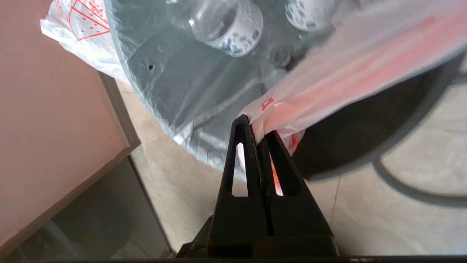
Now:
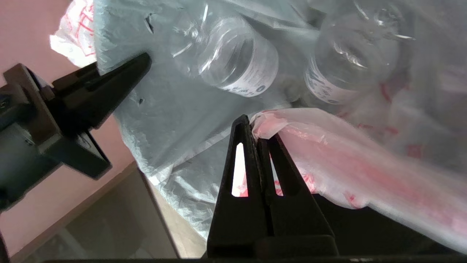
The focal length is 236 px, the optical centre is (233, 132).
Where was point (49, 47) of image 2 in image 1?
[39, 31]
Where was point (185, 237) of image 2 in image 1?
[175, 225]
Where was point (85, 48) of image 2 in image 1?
[77, 32]
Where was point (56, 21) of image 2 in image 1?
[46, 5]
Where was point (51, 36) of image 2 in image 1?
[42, 21]
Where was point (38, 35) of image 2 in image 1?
[28, 20]
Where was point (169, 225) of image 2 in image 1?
[160, 214]
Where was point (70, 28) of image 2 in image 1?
[61, 13]
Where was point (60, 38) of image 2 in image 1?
[51, 22]
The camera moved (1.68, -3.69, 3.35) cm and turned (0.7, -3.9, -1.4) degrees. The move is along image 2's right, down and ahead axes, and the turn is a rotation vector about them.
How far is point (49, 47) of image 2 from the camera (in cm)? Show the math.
Same point in image 1: (39, 31)
Lens distortion: small
Corrected for the turn = (39, 31) rotated by (-0.7, 3.9, 1.4) degrees = (68, 35)
Shift in x = 68 - 49 = 19 px
Pixels from centre = 68 - 233 = -165 px
Depth = (focal length * move right - pixels from centre * move ahead) / shift = (236 * 1.68 - (-165) * 3.35) / 19 = (396.48 - (-552.75)) / 19 = 949.23 / 19 = 50.0 cm
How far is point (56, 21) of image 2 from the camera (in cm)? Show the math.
Same point in image 1: (46, 5)
Lens distortion: small
Corrected for the turn = (46, 5) rotated by (-0.7, 3.9, 1.4) degrees = (75, 11)
Shift in x = 75 - 56 = 19 px
Pixels from centre = 75 - 233 = -158 px
Depth = (focal length * move right - pixels from centre * move ahead) / shift = (236 * 1.68 - (-158) * 3.35) / 19 = (396.48 - (-529.3)) / 19 = 925.78 / 19 = 48.7 cm
